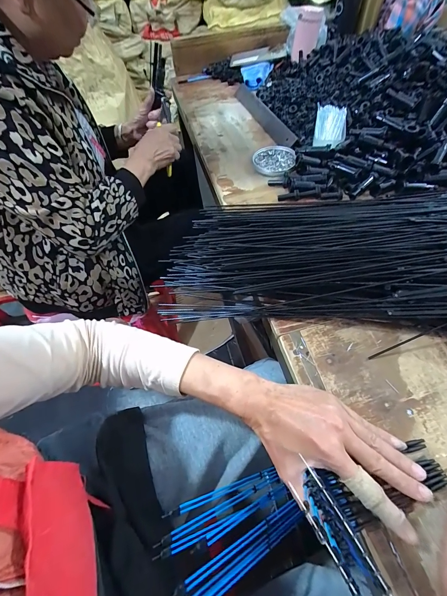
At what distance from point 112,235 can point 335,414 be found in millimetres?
490

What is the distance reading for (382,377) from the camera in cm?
32.6

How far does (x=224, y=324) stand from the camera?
1.16 meters

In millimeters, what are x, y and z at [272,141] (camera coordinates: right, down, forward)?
(112, -356, 621)

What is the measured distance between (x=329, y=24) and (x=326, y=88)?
333 mm

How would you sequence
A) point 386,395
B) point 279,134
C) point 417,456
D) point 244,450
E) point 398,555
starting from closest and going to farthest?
point 398,555 → point 417,456 → point 386,395 → point 244,450 → point 279,134

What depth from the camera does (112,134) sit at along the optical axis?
73.6cm

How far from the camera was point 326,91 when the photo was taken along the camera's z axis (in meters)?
0.64

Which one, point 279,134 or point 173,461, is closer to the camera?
point 173,461

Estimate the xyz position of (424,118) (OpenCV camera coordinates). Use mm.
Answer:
(380, -339, 518)

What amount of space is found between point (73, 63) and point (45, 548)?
6.942ft

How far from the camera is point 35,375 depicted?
27.3 centimetres

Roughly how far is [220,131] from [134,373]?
0.59m

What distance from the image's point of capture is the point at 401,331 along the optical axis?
0.35 meters

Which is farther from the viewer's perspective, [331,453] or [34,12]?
[34,12]

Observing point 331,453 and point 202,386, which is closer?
point 331,453

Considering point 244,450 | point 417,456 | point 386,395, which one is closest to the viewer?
point 417,456

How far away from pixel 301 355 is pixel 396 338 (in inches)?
4.89

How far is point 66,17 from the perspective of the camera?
1.430 feet

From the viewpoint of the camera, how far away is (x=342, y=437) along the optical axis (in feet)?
0.86

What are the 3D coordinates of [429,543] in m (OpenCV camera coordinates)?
(0.184, 0.219, 0.244)

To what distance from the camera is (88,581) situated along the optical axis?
8.14 inches

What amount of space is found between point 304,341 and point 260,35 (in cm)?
98.7
